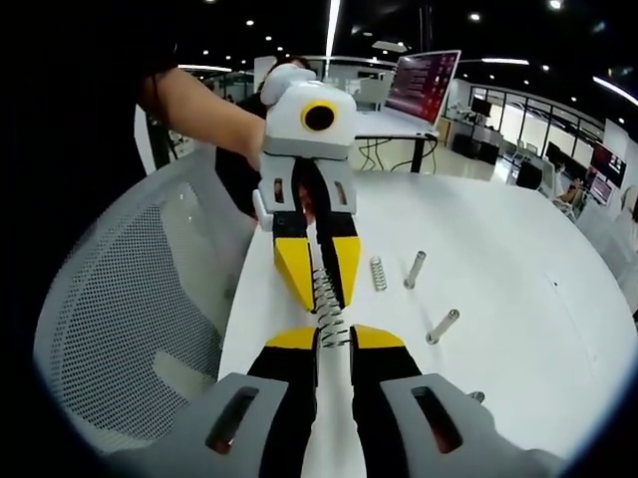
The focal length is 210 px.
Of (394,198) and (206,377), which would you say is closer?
(206,377)

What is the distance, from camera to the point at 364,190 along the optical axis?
0.49m

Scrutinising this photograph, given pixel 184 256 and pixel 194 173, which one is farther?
pixel 194 173

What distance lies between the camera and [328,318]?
12.0 centimetres

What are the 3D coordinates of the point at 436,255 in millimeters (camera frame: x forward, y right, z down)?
(313, 177, 34)

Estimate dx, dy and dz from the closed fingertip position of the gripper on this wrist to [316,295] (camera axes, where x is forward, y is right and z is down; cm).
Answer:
(0.5, -1.1, -2.3)

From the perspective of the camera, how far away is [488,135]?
355.7 cm

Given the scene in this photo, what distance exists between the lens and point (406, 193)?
48.8 cm

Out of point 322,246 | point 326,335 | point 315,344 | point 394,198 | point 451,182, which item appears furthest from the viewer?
point 451,182

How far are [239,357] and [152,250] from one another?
0.498 ft

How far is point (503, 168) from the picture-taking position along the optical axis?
3.61 metres

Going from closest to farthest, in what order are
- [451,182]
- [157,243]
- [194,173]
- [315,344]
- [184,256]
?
1. [315,344]
2. [157,243]
3. [184,256]
4. [194,173]
5. [451,182]

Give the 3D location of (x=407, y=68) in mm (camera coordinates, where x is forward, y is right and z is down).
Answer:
(496, 261, -545)

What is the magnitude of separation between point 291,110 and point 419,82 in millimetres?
548

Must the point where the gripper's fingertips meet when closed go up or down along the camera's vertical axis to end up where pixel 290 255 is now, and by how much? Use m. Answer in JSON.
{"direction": "up", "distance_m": 0.048}

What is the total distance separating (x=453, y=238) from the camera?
0.35 m

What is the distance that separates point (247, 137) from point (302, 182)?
10.2cm

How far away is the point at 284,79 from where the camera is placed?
134mm

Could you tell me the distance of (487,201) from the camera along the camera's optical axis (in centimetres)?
48.6

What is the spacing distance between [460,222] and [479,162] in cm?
487.6

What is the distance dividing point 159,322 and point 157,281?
45mm

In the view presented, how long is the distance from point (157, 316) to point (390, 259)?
31.7cm

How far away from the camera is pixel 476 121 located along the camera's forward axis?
3.53m

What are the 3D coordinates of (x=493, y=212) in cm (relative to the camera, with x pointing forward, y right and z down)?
(43.7, 44.6, -5.9)

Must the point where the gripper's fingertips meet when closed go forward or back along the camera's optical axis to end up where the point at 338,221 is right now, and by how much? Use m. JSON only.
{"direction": "forward", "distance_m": 0.031}

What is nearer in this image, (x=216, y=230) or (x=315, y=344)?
(x=315, y=344)

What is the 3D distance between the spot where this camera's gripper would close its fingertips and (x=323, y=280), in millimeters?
34
